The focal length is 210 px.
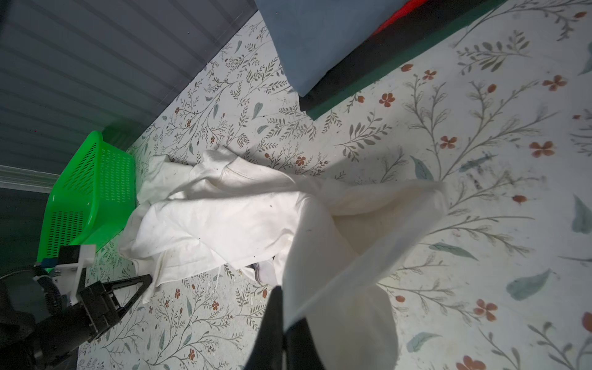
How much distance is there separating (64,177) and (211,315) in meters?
0.652

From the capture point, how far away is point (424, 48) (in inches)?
9.01

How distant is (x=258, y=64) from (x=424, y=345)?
43.2 centimetres

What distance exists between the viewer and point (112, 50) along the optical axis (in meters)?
0.436

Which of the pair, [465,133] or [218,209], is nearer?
[465,133]

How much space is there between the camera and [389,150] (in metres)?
0.234

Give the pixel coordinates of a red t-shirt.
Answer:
[408,9]

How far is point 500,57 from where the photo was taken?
0.197 m

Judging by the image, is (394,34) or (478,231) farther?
(394,34)

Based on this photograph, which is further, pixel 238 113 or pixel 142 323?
pixel 142 323

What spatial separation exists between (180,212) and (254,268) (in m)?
0.149

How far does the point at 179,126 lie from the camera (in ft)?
1.624

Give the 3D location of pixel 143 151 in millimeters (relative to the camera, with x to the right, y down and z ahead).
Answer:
(-391, -75, 576)

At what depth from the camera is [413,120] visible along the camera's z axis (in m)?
0.227

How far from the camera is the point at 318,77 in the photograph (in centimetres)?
23.3

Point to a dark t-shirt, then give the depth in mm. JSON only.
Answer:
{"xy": [368, 64], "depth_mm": 234}

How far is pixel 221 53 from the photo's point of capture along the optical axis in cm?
45.9

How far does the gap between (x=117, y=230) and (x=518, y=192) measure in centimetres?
71.8

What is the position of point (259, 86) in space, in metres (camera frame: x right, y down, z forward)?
(-0.047, -0.157, 0.373)
